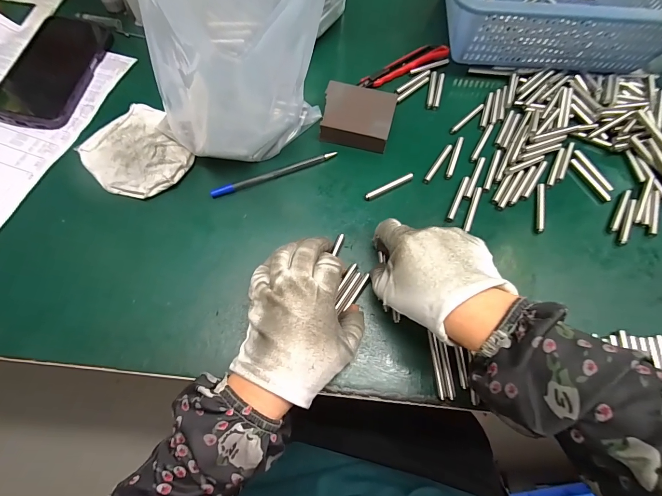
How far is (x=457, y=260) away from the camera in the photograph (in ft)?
0.77

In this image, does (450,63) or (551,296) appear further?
(450,63)

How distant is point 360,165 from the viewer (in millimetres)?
370

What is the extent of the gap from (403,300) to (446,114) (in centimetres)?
27.1

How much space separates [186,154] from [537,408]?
374 millimetres

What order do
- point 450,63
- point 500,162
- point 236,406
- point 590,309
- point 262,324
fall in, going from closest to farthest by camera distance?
1. point 236,406
2. point 262,324
3. point 590,309
4. point 500,162
5. point 450,63

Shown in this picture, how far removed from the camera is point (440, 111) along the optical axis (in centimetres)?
40.7

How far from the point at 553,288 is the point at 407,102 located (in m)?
0.27

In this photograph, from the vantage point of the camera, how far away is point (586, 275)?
32.5 centimetres

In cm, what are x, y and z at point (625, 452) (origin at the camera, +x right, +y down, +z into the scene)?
(14.3, 10.0, 16.2)

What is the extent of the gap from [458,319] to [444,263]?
0.04 m

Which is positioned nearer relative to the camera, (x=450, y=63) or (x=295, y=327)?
(x=295, y=327)

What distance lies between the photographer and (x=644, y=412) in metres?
0.16

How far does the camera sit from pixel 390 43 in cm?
54.0

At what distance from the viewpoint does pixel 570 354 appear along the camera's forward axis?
18.4 centimetres

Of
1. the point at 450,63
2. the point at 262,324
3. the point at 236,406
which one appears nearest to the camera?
the point at 236,406

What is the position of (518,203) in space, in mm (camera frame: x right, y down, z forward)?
(200, -47, 354)

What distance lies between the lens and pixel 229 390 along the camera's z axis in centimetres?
23.9

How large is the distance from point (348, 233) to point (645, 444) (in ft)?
0.81

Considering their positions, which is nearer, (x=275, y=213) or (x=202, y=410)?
(x=202, y=410)

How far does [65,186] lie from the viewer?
0.35m

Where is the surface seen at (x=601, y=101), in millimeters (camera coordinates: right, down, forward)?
(320, -174, 392)

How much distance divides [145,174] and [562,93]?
491mm
